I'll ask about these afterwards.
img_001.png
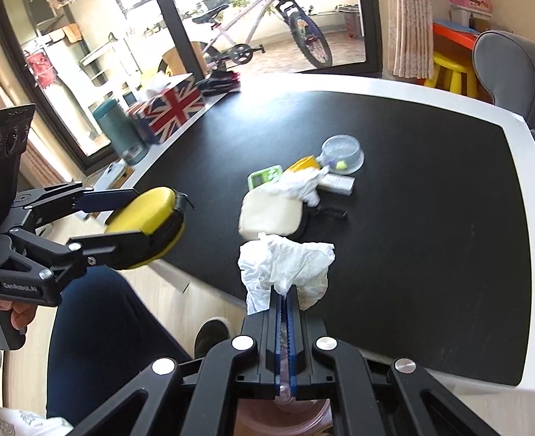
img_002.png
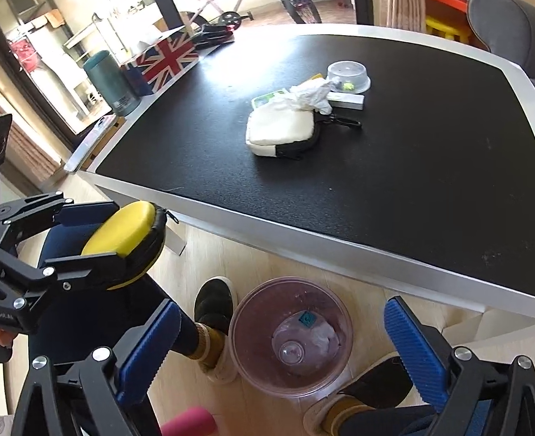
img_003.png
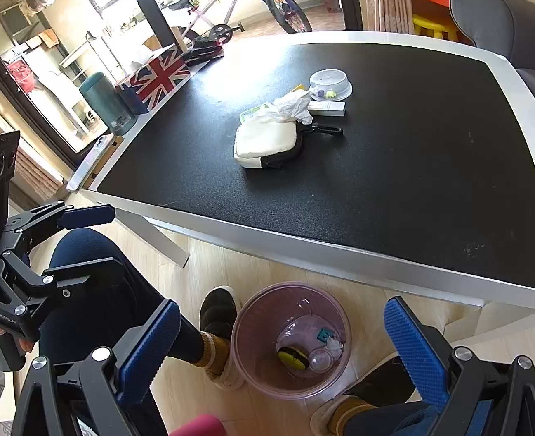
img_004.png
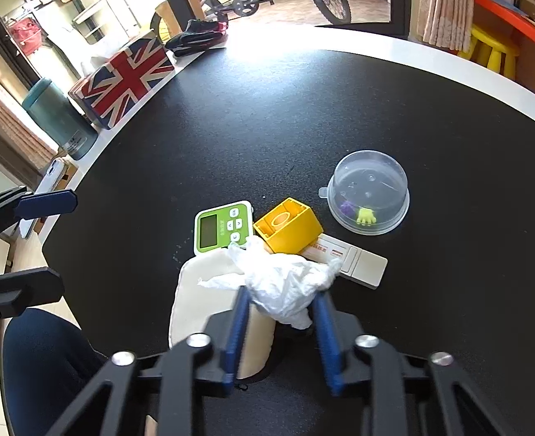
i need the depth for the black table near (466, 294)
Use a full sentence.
The image puts the black table near (466, 294) at a depth of 122 mm.
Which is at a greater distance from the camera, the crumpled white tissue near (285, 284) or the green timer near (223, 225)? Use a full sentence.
Comparing the crumpled white tissue near (285, 284) with the green timer near (223, 225), the object at greater depth is the green timer.
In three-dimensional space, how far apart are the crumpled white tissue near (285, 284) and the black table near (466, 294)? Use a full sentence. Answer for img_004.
The distance from the crumpled white tissue near (285, 284) to the black table near (466, 294) is 123 mm.
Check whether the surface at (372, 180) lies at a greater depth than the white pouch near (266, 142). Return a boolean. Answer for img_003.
False
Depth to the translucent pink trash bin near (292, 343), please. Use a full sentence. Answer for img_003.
The translucent pink trash bin near (292, 343) sits 560 mm from the camera.
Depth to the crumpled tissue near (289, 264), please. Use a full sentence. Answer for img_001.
As far as I can tell, the crumpled tissue near (289, 264) is 116 mm from the camera.
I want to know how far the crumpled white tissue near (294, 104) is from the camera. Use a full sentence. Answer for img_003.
The image puts the crumpled white tissue near (294, 104) at a depth of 248 mm.
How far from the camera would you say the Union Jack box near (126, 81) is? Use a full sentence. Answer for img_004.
The Union Jack box near (126, 81) lies at roughly 326 mm from the camera.
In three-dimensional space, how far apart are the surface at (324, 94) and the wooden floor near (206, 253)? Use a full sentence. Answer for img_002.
distance from the surface at (324, 94) to the wooden floor near (206, 253) is roughly 624 mm
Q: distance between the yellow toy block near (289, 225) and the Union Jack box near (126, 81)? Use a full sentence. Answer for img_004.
Measured in 3D, the distance from the yellow toy block near (289, 225) to the Union Jack box near (126, 81) is 383 mm.
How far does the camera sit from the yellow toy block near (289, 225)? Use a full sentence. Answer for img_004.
The depth of the yellow toy block near (289, 225) is 142 mm.
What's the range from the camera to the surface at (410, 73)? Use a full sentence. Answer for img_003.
From the lens, the surface at (410, 73) is about 302 mm away.
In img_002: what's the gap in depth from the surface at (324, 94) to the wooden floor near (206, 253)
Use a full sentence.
Along the viewing axis, the wooden floor near (206, 253) lies beyond the surface at (324, 94) by 527 mm.
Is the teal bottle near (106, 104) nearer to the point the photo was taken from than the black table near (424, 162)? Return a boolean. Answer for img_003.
False
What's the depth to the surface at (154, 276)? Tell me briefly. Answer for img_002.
The depth of the surface at (154, 276) is 764 mm.
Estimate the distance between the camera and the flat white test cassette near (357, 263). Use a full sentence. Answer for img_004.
The estimated depth of the flat white test cassette near (357, 263) from the camera is 145 mm.
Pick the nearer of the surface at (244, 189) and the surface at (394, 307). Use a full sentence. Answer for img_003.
Between the surface at (244, 189) and the surface at (394, 307), the lens is nearest to the surface at (394, 307).
